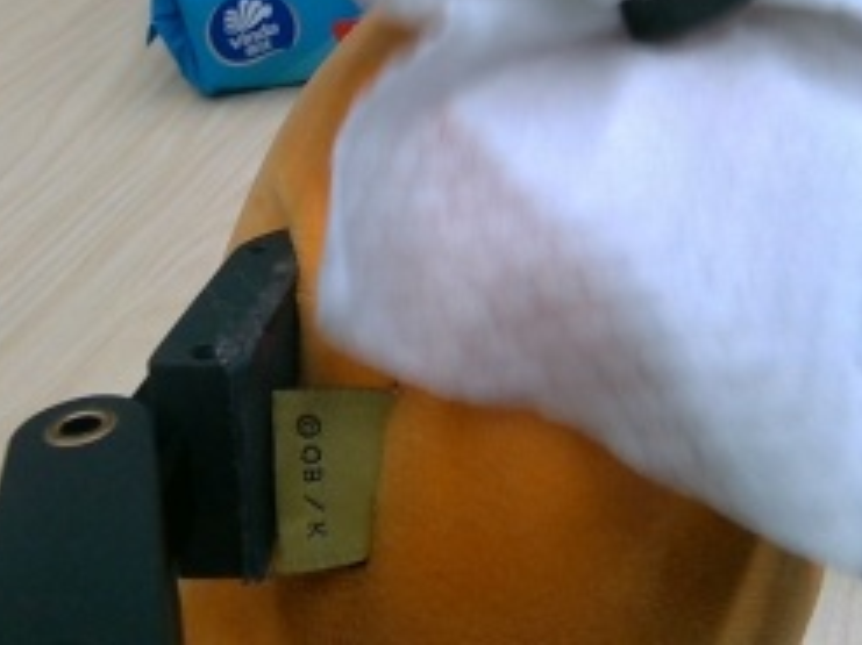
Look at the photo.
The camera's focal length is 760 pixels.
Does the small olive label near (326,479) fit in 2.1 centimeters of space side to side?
yes
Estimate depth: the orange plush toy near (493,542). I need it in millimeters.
I'd say 73 millimeters.
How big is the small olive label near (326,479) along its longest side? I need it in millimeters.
Roughly 19 millimeters at its longest.
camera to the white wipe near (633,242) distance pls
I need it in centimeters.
The depth is 7.7 centimeters.
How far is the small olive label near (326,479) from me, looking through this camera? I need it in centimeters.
The camera is 7.8 centimeters from the small olive label near (326,479).
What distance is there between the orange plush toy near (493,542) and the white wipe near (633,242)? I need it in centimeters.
approx 3.3 centimeters
